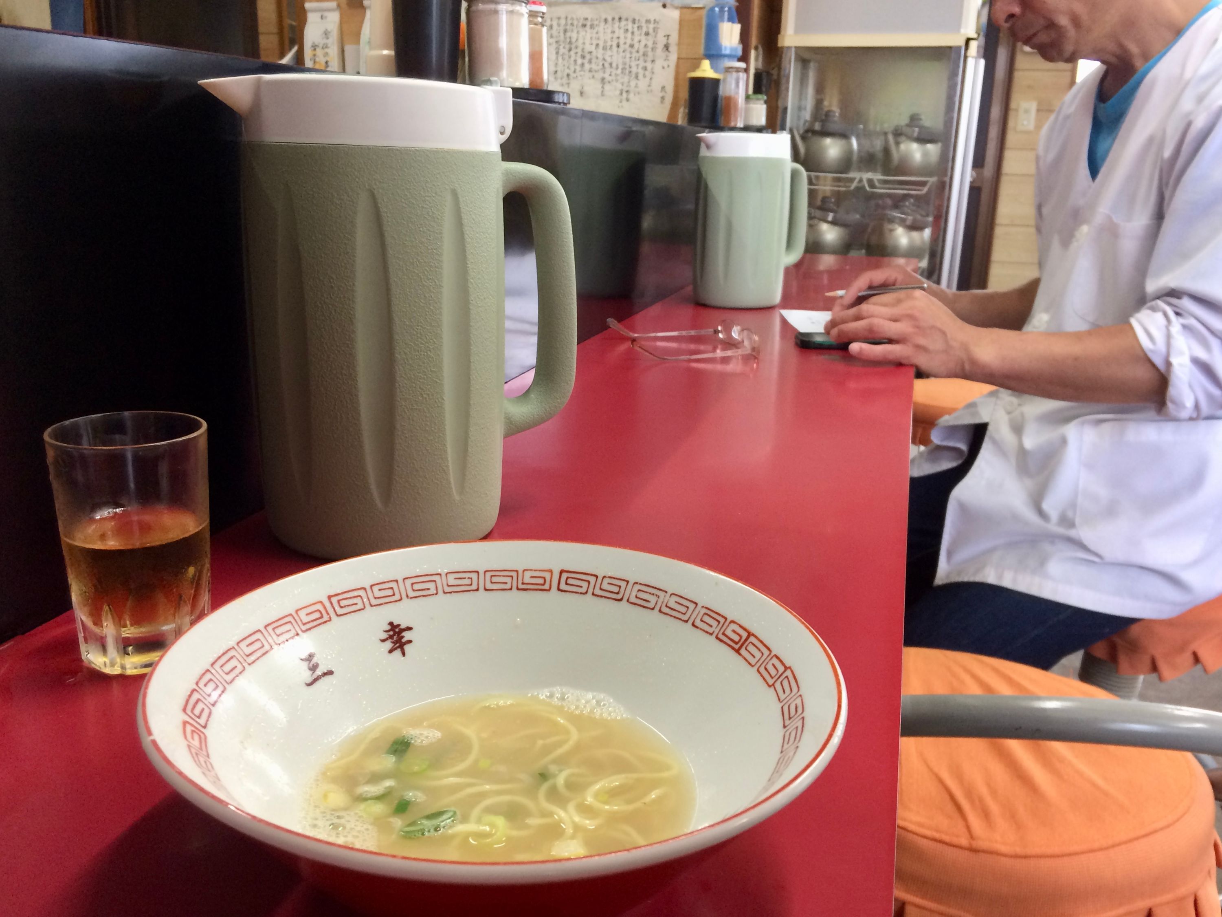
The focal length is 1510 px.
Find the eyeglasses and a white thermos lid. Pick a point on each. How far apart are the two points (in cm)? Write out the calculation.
Eyeglasses: at (720, 333), depth ≈ 154.3 cm
White thermos lid: at (365, 110), depth ≈ 72.8 cm
Offset in the image plane ≈ 23.3 cm
Depth offset = 154.3 - 72.8 = 81.5 cm
Straight-line distance = √(offset in the image plane² + depth offset²) = √(23.3² + 81.5²) = 84.8 cm
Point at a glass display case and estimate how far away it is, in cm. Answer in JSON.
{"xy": [880, 147], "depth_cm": 368.1}
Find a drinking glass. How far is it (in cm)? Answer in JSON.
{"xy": [133, 531], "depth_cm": 69.8}
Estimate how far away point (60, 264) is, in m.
0.735
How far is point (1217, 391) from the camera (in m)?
1.314
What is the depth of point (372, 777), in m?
0.625
